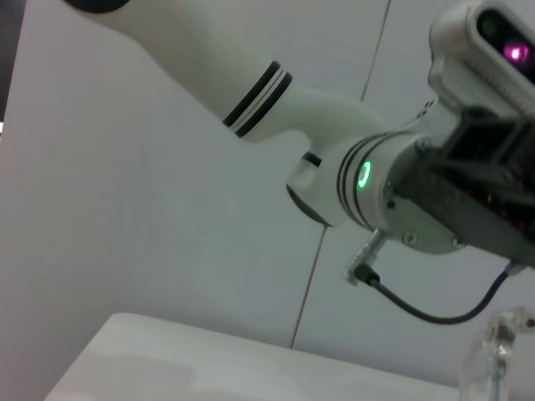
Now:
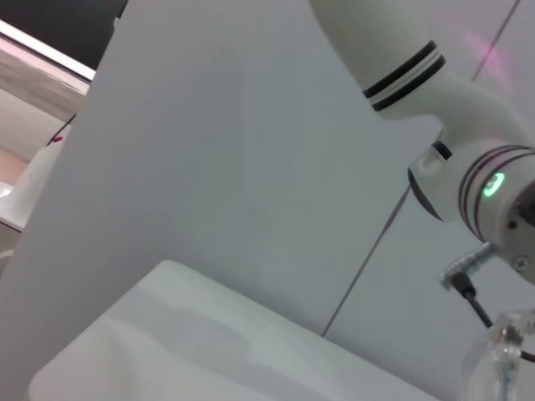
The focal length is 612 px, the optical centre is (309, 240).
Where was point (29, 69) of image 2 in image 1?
out of view
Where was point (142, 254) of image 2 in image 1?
[91, 312]
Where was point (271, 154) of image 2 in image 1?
[194, 183]
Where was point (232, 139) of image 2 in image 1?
[152, 177]
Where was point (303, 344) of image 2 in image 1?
[271, 362]
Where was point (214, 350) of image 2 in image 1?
[175, 395]
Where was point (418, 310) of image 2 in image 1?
[377, 298]
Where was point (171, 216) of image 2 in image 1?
[110, 267]
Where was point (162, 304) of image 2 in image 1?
[115, 361]
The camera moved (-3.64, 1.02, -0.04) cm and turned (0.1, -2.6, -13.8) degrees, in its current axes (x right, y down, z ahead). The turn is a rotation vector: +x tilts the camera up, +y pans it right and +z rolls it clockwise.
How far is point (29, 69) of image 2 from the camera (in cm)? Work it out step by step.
Match in image 1: out of view, so can't triangulate
Depth by eye ≈ 419.1 cm
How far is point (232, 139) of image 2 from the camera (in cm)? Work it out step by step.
Match in image 1: (152, 177)
Lens distortion: small
Without the rotation = (152, 177) rotated by (-0.1, 2.6, 13.8) degrees = (200, 147)
Disparity in x = 200 - 232 = -32 px
Pixels from centre = 200 - 309 = -109 px
Depth = (focal length × move right - pixels from centre × move ahead) / disparity = (612 × (-3.64) - (-109) × (-0.04)) / (-32) = (-2227.68 - 4.36) / (-32) = -2232.04 / (-32) = 69.8 cm
